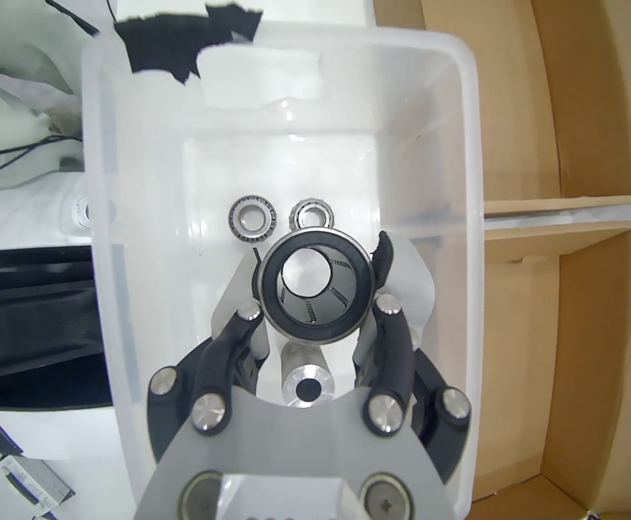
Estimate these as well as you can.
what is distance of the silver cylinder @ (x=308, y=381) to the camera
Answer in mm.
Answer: 163 mm
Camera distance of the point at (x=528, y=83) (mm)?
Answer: 225 mm
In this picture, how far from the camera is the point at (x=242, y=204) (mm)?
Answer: 187 mm
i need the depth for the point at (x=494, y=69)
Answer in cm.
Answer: 21.9 cm
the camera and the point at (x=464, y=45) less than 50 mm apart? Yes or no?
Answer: no
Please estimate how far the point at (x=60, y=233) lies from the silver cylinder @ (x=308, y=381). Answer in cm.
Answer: 48.9 cm
